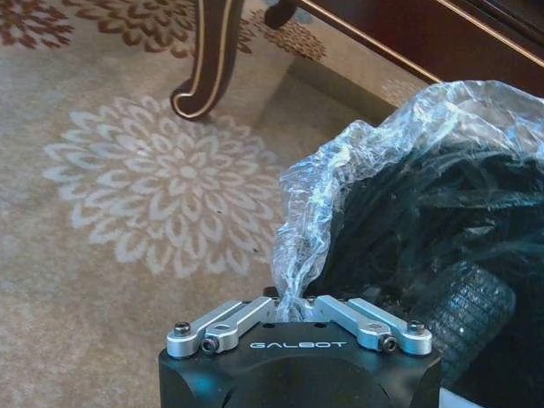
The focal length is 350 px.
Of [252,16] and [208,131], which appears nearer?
[208,131]

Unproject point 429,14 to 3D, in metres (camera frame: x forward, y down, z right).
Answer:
(0.511, -0.274, 0.229)

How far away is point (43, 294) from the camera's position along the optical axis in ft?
1.390

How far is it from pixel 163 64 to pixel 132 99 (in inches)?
6.76

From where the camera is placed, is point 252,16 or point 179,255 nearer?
point 179,255

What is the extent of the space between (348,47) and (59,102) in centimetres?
116.4

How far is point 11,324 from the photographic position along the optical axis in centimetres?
39.1

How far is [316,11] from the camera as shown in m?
0.549

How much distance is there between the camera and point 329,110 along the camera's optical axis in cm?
102.8

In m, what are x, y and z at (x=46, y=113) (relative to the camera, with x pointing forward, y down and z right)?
(0.599, -0.156, -0.390)

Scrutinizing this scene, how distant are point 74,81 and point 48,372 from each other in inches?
21.14

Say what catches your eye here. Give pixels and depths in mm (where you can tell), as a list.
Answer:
- bag (356,164)
- curved table leg (207,57): 644 mm

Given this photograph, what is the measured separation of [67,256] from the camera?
1.522 ft

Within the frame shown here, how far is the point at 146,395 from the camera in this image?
0.402 m

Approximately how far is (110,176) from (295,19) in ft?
3.651

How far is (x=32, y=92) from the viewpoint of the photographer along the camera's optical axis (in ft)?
2.020

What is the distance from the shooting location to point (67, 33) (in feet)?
2.485

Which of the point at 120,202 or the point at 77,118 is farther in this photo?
the point at 77,118
